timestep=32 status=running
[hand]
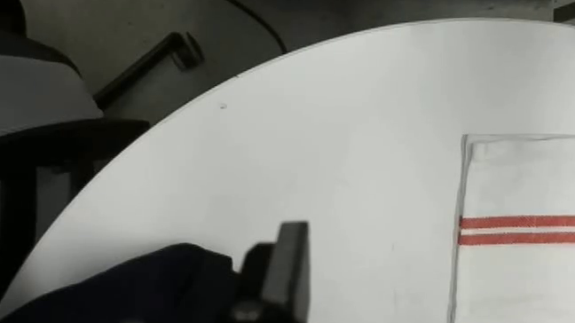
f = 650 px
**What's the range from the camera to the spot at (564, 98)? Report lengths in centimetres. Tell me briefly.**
About 55.2 cm from the camera.

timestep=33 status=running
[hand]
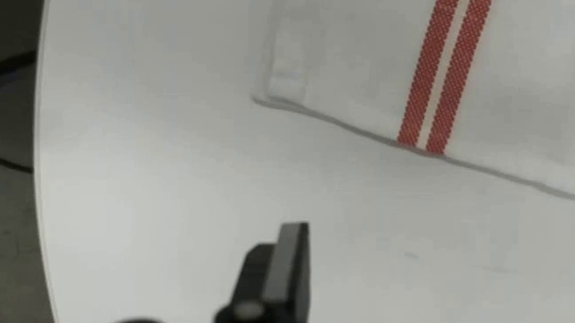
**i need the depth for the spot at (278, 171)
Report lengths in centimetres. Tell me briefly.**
That's 35.0 cm.

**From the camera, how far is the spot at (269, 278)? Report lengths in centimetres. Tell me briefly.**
12.9 cm, roughly.

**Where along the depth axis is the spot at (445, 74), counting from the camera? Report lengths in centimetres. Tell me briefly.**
Somewhere near 31.7 cm.

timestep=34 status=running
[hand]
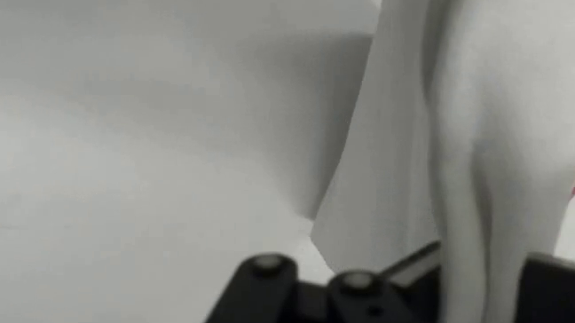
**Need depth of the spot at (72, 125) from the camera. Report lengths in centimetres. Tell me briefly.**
About 35.6 cm from the camera.

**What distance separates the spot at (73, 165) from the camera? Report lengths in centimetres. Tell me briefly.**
36.5 cm, roughly.

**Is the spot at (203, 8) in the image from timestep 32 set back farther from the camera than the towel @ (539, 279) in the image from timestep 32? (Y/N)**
Y

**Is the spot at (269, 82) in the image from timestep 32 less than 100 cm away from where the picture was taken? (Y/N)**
Y

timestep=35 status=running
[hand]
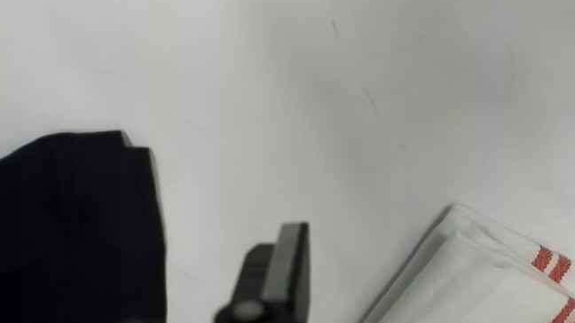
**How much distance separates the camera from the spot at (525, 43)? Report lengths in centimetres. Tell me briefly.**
Roughly 35.6 cm from the viewpoint.

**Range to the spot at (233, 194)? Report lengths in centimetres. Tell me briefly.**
39.4 cm, roughly.

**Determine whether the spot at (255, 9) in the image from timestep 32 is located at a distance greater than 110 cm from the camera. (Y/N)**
Y

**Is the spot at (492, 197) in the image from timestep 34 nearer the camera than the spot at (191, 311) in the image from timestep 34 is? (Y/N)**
Y

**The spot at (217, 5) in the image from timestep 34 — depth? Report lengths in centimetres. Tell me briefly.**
Approximately 35.6 cm.

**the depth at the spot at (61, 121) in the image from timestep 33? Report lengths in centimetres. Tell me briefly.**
It's roughly 34.2 cm from the lens.

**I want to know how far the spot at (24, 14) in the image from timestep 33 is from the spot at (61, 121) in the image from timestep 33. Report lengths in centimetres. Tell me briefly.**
Straight line: 84.3 cm.

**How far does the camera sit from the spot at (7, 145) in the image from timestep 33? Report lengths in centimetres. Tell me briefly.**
Maybe 123.4 cm.

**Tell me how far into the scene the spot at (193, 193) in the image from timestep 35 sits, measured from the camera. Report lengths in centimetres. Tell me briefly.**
Roughly 39.5 cm.

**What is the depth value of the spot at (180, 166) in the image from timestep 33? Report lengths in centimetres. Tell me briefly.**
The camera is 35.0 cm from the spot at (180, 166) in the image from timestep 33.

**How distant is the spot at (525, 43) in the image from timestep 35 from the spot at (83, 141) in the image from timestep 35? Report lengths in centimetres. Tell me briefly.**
It's about 25.2 cm.

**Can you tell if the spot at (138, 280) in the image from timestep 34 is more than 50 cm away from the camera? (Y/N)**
N

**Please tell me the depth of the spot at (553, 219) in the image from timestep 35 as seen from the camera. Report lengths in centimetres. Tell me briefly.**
The camera is 38.5 cm from the spot at (553, 219) in the image from timestep 35.

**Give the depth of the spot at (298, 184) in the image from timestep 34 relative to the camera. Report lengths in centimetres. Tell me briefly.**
43.2 cm or so.

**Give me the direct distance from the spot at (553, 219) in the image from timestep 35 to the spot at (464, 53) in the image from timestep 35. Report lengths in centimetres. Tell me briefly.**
~11.8 cm

